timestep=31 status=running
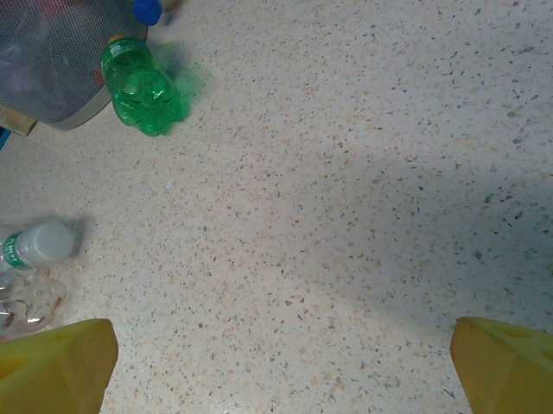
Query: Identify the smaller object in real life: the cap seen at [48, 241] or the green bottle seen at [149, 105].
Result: the cap
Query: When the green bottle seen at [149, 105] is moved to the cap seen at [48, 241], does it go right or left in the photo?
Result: left
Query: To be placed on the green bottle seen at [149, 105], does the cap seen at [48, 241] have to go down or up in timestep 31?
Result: up
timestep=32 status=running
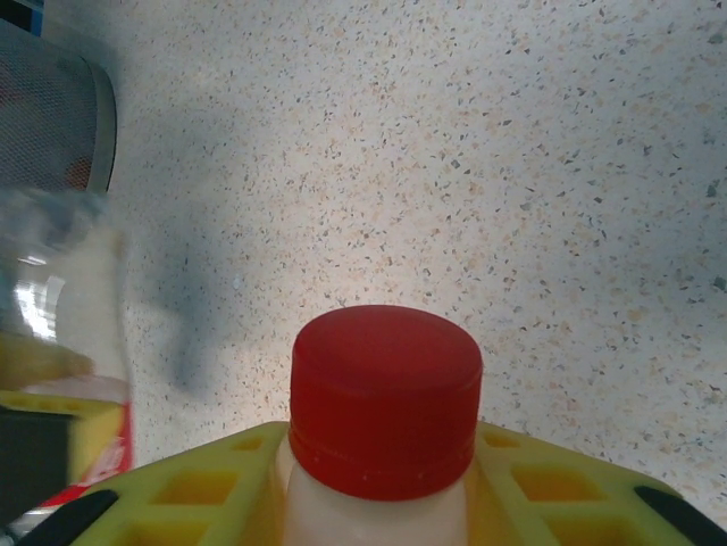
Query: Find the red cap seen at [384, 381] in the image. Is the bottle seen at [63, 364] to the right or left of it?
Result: left
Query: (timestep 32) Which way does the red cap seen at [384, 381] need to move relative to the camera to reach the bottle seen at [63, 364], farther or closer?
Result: farther
